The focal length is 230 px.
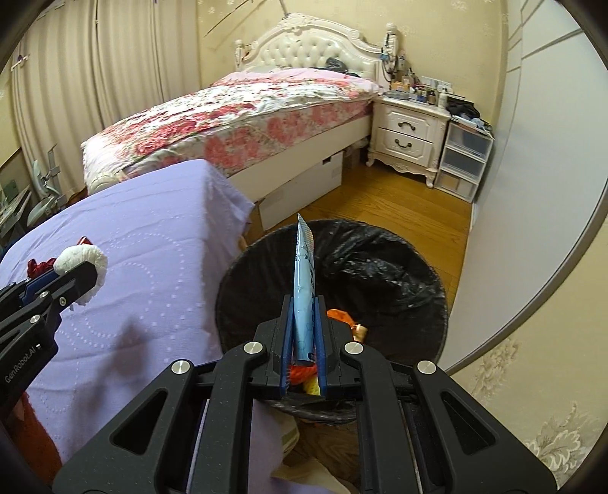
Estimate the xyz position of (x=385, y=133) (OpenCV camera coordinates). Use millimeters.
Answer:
(568, -783, 1449)

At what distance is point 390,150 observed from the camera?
1507 millimetres

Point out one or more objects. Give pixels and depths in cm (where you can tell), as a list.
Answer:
- wooden floor [399, 205]: 133.5 cm
- black liner [360, 273]: 32.3 cm
- white nightstand [408, 133]: 134.5 cm
- grey chair [45, 186]
- flat blue wrapper [304, 281]: 11.9 cm

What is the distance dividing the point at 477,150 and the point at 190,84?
3244mm

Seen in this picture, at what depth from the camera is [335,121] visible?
114.1cm

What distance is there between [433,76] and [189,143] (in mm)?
1824

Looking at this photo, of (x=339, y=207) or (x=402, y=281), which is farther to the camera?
(x=339, y=207)

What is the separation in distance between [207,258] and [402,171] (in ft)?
5.457

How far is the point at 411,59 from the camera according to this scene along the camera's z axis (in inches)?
50.32

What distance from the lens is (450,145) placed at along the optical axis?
49.21 inches

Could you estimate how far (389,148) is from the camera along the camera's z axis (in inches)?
58.95

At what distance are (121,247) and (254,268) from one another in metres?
0.181

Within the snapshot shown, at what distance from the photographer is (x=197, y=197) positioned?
11.06 inches

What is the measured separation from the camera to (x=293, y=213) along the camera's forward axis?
128.0 centimetres

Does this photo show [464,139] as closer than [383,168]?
Yes

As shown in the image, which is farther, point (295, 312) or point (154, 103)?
point (154, 103)

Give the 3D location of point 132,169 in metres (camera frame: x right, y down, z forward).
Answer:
(-0.469, -0.206, 0.486)

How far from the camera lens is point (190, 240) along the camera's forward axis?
221 millimetres
